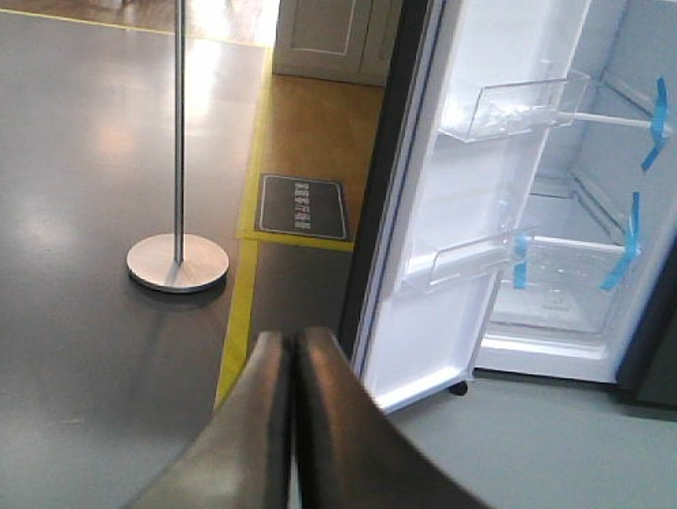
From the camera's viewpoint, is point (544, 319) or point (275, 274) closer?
point (544, 319)

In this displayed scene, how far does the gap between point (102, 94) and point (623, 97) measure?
2.216m

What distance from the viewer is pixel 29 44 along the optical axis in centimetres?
344.0

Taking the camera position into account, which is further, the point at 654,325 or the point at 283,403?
the point at 654,325

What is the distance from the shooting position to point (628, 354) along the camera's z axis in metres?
1.596

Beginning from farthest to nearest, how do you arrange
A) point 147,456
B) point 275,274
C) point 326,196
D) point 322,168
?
1. point 322,168
2. point 326,196
3. point 275,274
4. point 147,456

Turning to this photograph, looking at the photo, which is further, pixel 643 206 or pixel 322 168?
pixel 322 168

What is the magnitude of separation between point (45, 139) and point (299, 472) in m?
2.611

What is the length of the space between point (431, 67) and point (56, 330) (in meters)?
1.062

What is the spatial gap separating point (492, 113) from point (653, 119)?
635mm

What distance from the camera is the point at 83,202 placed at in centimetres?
206.9

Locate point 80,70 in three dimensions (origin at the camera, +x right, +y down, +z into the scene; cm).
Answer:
(-127.5, -91.1, 320.0)

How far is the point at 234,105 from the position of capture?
10.143ft

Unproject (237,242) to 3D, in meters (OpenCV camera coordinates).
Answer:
(-0.304, -0.034, 1.996)

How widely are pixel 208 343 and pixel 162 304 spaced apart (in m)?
0.193

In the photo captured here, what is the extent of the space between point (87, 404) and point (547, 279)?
1.025 meters

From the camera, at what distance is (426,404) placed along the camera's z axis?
1.515 meters

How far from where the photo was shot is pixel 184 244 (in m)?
1.862

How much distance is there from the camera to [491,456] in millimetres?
1414

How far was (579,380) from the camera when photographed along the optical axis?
167.7 centimetres

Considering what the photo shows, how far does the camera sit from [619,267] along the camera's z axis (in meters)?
1.528

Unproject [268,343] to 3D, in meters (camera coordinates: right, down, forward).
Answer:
(-0.013, 0.016, 0.122)

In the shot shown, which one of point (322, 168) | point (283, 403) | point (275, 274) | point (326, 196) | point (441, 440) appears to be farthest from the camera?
point (322, 168)
